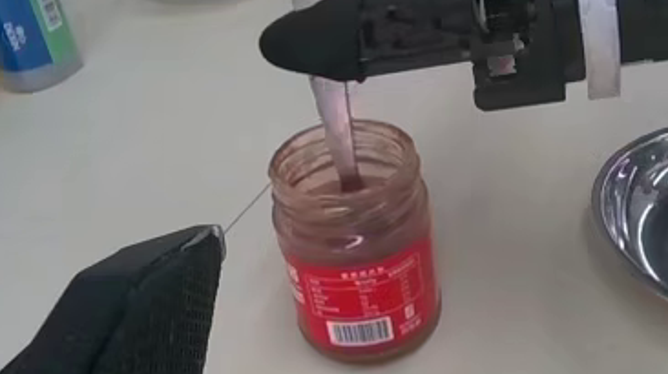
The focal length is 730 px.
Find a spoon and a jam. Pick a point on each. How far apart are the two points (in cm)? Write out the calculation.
Spoon: pixel (334, 115), depth ≈ 23.5 cm
Jam: pixel (356, 238), depth ≈ 23.7 cm
Offset in the image plane ≈ 4.0 cm
Depth offset = 23.7 − 23.5 = 0.2 cm
Total distance = √(offset in the image plane² + depth offset²) = √(4.0² + 0.2²) = 4.0 cm
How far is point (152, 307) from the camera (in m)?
0.075
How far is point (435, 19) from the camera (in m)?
0.212
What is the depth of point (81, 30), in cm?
58.1
